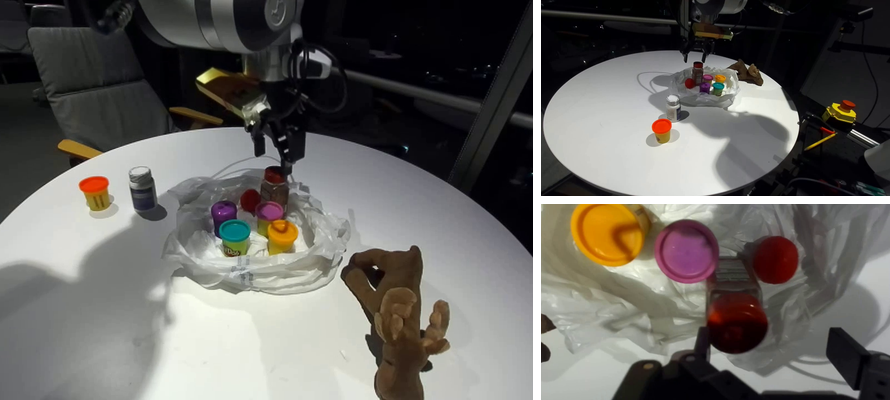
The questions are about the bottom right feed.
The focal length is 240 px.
camera range to the squarish red-capped jar @ (736, 313) = 6.2 inches
direct distance the pink-lidded tub @ (687, 250)–the squarish red-capped jar @ (736, 313) = 2.8 inches
the pink-lidded tub @ (687, 250) depth value = 7.6 inches
less depth (pixel (589, 282) vs the orange tub @ (608, 229)) = the orange tub @ (608, 229)
Euclidean distance pixel (565, 245) to the orange tub @ (608, 229) = 2.4 inches
extra camera distance pixel (763, 352) compared to pixel (752, 293) = 3.5 inches
depth of pixel (869, 328) = 12.0 inches
depth of pixel (550, 337) = 11.7 inches
